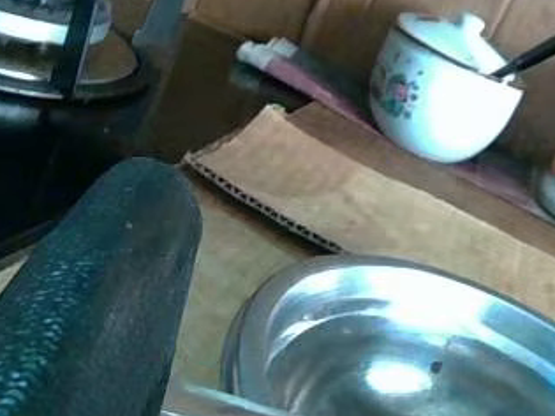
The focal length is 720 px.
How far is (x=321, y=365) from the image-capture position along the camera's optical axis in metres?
0.227

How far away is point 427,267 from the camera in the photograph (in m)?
0.261

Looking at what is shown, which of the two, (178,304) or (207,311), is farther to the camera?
(207,311)

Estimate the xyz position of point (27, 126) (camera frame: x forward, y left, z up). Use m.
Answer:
(0.363, 0.121, 0.041)

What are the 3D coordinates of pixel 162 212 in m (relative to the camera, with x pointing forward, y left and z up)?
(0.086, 0.013, 0.000)

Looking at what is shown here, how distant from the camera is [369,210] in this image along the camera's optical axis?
0.405 meters

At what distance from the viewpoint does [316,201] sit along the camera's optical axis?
38.8 centimetres

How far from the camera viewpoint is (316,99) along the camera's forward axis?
577 mm

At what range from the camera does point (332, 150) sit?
0.457 m

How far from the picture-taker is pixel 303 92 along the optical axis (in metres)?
0.582

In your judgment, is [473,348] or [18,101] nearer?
[473,348]

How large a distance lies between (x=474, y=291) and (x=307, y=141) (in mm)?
212

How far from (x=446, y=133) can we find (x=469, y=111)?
2.4cm

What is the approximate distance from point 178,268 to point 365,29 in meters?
0.590

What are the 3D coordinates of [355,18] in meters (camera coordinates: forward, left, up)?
(0.646, -0.072, 0.174)

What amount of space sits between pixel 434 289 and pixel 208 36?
0.440m

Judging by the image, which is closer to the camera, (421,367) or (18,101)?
(421,367)

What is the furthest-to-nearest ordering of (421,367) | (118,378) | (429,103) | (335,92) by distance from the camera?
(335,92) → (429,103) → (421,367) → (118,378)

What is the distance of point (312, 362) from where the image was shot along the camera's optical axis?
22.4 centimetres

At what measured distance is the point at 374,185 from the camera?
437 millimetres

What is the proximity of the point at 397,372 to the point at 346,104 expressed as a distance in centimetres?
36.3

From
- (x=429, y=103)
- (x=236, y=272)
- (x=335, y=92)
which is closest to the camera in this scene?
(x=236, y=272)

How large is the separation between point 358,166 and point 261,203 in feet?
0.394
